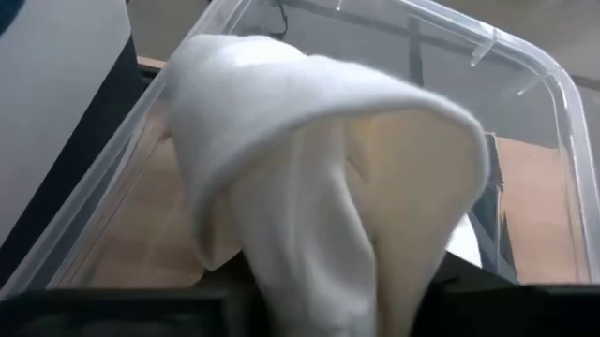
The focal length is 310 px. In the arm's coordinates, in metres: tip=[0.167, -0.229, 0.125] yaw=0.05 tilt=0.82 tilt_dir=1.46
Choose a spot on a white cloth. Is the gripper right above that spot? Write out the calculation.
White cloth: at (328, 168)
Going straight down, the gripper lands at: (335, 220)
Error right in the image ≈ -0.012 m
Error up in the image ≈ 0.001 m
Image right, in the arm's axes = (cos(yaw), sin(yaw)) = (cos(0.05), sin(0.05)) = (0.999, 0.050)
Image up, in the arm's axes = (-sin(yaw), cos(yaw)) = (-0.050, 0.999)
Move = error right · image right + error up · image up = -0.012 · (0.999, 0.050) + 0.001 · (-0.050, 0.999) = (-0.012, 0.000) m
Goal = tip + move = (0.167, -0.229) + (-0.012, 0.000) = (0.155, -0.229) m
Distance to move = √((-0.012)² + 0.000²) = 0.012 m
Lined up (within 0.02 m)? 0.012 < 0.02, so yes
